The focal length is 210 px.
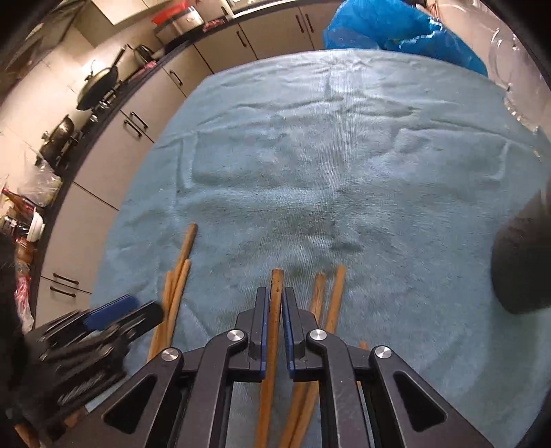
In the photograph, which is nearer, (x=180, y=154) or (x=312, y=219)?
(x=312, y=219)

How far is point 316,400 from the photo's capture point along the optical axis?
104 mm

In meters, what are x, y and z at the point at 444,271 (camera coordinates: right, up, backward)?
(0.116, -0.022, -0.106)

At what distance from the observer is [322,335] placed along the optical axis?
78mm

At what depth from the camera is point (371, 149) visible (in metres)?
0.158

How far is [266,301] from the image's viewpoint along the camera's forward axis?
0.352ft

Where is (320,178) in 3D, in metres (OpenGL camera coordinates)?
(0.039, 0.049, -0.163)

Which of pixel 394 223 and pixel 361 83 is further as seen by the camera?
pixel 361 83

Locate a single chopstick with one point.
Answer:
(276,310)

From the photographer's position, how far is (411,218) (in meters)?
0.127

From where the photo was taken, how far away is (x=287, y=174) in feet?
0.576

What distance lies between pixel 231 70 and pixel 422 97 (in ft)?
1.194

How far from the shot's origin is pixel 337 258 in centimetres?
13.6

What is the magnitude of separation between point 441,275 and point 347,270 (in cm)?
6.9

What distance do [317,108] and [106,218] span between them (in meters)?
0.918

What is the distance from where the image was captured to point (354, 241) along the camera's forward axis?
0.448 ft

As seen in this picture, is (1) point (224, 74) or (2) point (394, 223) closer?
(2) point (394, 223)

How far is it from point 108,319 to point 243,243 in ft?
0.462
